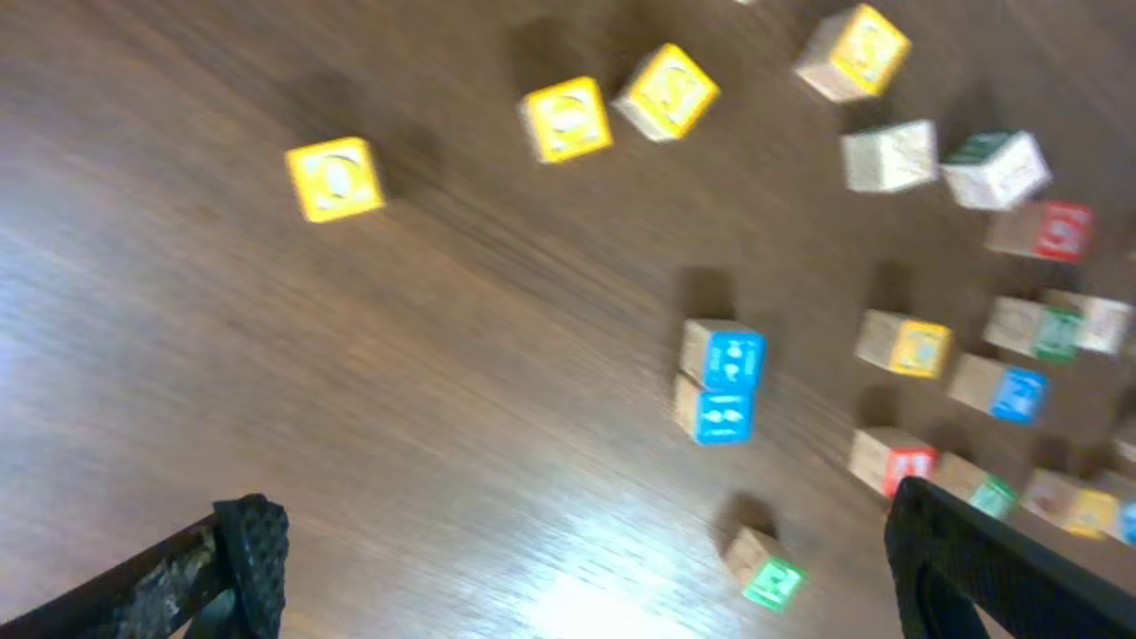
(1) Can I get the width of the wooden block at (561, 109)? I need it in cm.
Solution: The real width of the wooden block at (561, 109) is roughly 3.5 cm.
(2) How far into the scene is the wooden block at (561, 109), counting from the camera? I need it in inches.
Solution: In camera coordinates, the wooden block at (561, 109) has a depth of 10.0 in.
